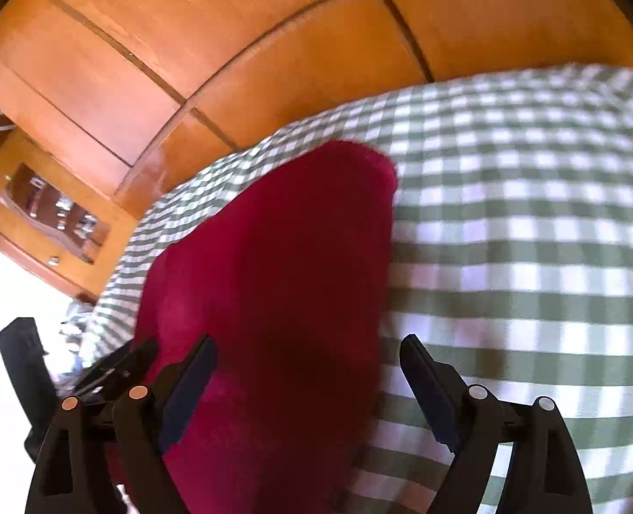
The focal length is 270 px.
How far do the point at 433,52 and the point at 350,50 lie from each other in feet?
0.357

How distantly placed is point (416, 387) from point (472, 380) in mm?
30

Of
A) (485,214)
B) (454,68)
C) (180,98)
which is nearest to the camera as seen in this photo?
(485,214)

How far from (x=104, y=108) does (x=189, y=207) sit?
1.247 feet

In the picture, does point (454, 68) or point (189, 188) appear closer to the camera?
point (454, 68)

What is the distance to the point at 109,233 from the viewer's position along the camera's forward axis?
189.5cm

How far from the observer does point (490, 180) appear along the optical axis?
126mm

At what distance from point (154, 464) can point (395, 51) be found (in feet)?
1.332

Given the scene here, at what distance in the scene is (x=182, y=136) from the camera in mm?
487

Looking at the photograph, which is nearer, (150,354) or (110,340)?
(150,354)

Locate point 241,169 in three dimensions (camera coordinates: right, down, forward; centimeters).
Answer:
(-10.0, -11.9, 34.1)

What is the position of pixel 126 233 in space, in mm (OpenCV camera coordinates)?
(-1668, -229, 1946)

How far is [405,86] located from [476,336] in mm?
346

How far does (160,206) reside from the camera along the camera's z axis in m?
0.583

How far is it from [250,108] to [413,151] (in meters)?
0.346

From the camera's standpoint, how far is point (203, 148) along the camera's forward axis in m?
0.514

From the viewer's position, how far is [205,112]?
0.424 meters

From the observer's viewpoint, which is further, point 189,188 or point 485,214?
point 189,188

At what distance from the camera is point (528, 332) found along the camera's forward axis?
8.2cm

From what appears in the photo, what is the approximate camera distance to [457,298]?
11.0 cm

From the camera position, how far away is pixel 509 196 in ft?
0.375

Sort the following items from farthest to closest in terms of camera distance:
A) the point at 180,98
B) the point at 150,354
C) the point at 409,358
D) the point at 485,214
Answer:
the point at 180,98, the point at 150,354, the point at 485,214, the point at 409,358

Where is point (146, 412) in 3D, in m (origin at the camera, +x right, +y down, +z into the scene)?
(-0.046, 0.042, 0.054)
